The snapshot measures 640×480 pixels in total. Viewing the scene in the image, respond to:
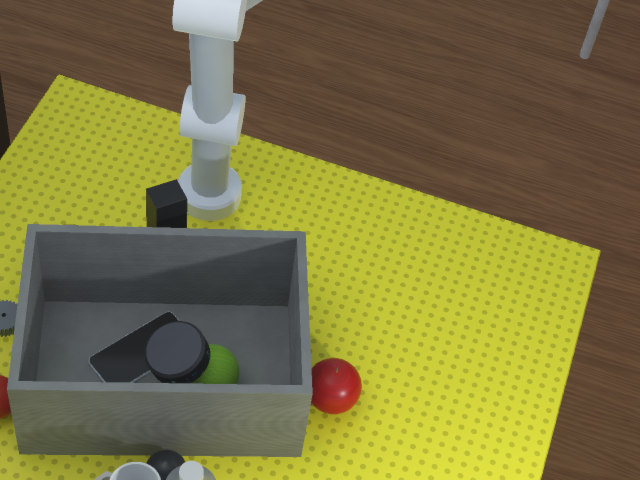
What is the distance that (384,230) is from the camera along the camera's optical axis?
2019mm

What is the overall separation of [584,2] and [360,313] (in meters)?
2.090

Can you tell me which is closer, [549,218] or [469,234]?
[469,234]

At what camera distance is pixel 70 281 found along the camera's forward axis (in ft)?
6.029

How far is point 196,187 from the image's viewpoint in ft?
6.474

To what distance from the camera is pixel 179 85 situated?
3364 mm

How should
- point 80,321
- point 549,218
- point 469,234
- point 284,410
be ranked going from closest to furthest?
point 284,410 → point 80,321 → point 469,234 → point 549,218

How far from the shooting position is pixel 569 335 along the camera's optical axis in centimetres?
193.0

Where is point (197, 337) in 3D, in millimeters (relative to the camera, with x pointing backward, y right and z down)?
(-1728, -165, 131)

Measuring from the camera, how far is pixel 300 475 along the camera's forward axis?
5.731 ft

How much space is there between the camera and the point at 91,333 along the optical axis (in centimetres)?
184.8

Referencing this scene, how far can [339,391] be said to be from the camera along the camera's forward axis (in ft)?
5.764

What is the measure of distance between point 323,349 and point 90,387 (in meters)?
0.397

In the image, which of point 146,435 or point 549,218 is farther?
point 549,218

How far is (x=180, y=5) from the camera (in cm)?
160.2

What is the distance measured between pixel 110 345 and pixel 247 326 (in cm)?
20.0

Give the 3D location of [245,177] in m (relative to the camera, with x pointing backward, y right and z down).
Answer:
(-2.057, -0.119, -0.100)

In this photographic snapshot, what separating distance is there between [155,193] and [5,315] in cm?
29.2

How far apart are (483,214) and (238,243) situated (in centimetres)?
46.7

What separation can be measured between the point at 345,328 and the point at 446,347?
0.151 meters

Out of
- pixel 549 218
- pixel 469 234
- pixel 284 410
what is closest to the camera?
pixel 284 410

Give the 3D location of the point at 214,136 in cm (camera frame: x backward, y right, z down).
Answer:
(-185.3, -15.2, -14.9)
